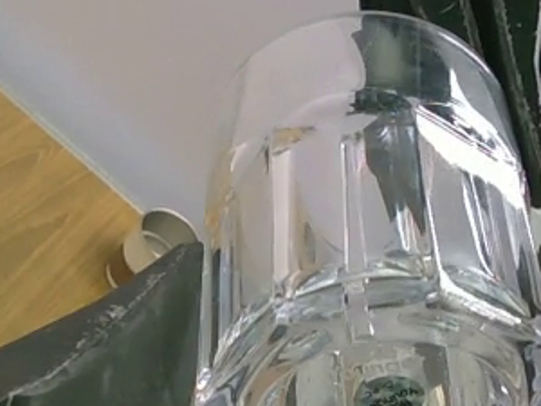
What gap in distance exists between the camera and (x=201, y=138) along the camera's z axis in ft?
3.065

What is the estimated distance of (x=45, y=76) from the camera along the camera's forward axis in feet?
3.137

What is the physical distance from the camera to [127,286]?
0.124 m

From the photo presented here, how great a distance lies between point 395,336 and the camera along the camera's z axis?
0.122 m

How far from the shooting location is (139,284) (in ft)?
0.407

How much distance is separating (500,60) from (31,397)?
0.161 m

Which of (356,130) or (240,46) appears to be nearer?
(356,130)

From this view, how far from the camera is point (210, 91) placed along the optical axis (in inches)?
35.43

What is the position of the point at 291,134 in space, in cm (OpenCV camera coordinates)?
(0.5, -1.5, 15.5)

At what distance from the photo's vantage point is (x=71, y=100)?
3.154 ft

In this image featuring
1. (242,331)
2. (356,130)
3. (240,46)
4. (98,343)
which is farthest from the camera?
(240,46)

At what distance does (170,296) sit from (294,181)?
35 mm

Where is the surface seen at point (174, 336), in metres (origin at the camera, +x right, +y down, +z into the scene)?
(-0.016, 0.023, 0.128)

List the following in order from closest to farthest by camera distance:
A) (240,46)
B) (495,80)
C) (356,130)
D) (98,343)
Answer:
1. (98,343)
2. (356,130)
3. (495,80)
4. (240,46)

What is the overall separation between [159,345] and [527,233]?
0.257 ft

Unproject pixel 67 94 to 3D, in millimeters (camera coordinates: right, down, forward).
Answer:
(-259, -142, 960)

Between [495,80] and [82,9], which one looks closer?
[495,80]

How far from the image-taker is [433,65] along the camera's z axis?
0.168 meters

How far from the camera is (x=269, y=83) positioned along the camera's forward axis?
0.574ft

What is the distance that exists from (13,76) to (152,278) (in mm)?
891

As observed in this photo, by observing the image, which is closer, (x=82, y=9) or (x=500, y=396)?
(x=500, y=396)

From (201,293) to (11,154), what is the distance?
78.2cm
